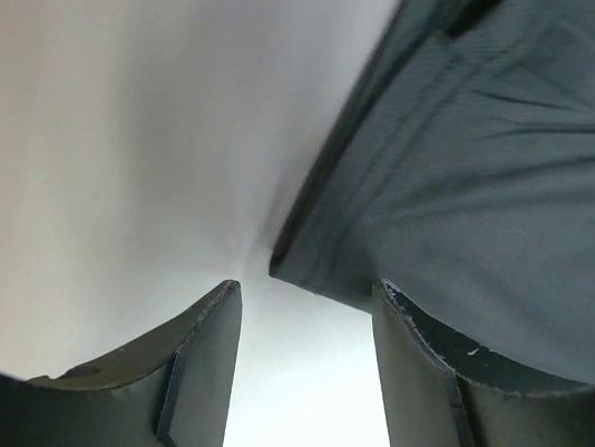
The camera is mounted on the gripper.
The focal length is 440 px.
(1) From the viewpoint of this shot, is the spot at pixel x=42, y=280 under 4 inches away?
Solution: no
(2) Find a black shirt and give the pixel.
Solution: x=497, y=190
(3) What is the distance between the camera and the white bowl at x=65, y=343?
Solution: I can't tell, because I don't see any white bowl.
